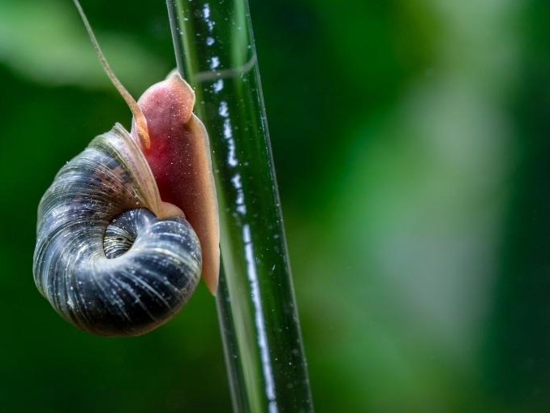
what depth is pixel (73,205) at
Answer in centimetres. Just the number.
7.8

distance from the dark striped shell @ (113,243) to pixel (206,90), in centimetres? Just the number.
1.4

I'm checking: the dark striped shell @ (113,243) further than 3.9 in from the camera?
no

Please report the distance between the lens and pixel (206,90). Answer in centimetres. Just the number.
8.1

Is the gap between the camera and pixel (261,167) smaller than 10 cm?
yes

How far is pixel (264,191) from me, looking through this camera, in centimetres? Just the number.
8.4

